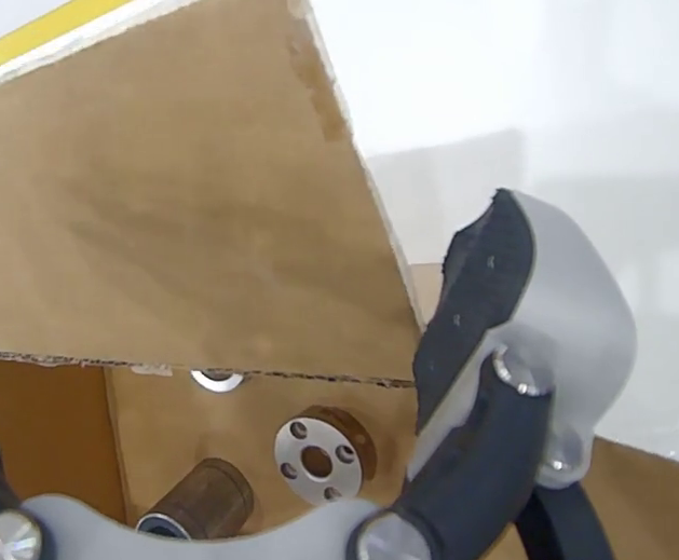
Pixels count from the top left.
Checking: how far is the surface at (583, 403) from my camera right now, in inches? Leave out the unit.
3.5
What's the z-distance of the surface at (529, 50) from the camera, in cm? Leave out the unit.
27.2
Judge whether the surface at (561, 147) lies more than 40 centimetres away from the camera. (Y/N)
N.
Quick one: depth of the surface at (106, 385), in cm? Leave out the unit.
42.0
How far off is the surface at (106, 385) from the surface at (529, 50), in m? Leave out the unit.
0.391
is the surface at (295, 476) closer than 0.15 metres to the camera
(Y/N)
N.
